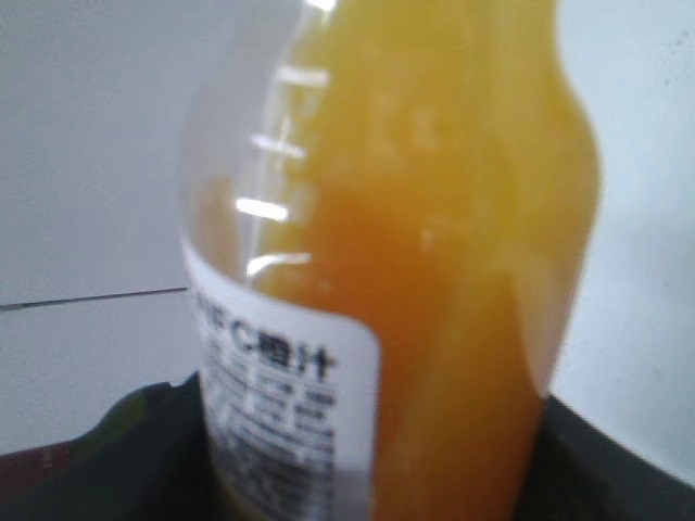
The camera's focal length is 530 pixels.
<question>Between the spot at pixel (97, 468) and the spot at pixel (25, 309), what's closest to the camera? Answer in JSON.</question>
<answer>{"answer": "spot at pixel (97, 468)"}</answer>
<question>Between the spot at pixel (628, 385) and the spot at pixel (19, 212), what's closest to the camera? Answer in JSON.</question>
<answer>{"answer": "spot at pixel (628, 385)"}</answer>
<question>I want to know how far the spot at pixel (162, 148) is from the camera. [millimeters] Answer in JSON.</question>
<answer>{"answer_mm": 388}</answer>
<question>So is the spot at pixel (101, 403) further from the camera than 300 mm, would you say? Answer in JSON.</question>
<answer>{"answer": true}</answer>
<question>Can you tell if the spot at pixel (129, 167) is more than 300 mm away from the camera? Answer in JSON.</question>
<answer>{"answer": true}</answer>
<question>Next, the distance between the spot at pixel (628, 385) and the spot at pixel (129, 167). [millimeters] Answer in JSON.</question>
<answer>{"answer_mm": 335}</answer>
